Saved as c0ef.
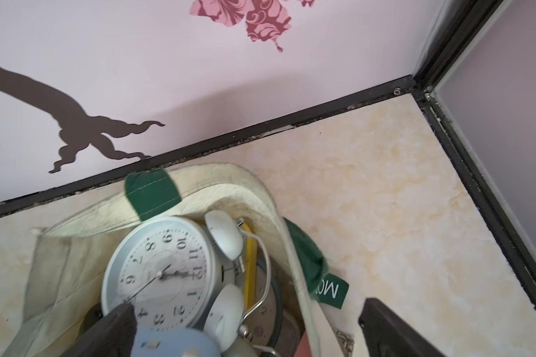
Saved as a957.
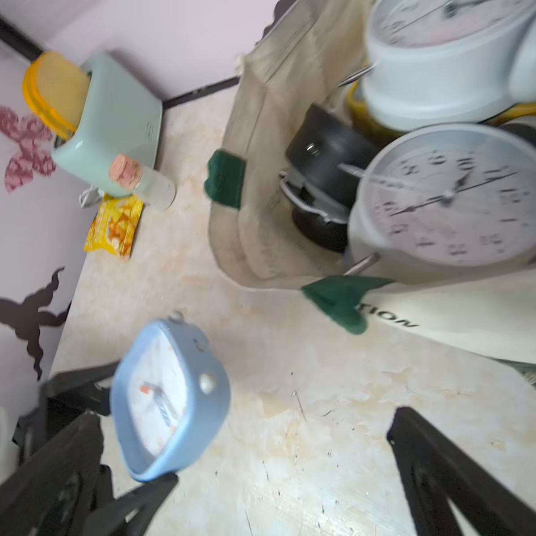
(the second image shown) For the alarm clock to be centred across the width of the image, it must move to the left.
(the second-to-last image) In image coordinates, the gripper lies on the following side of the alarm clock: right.
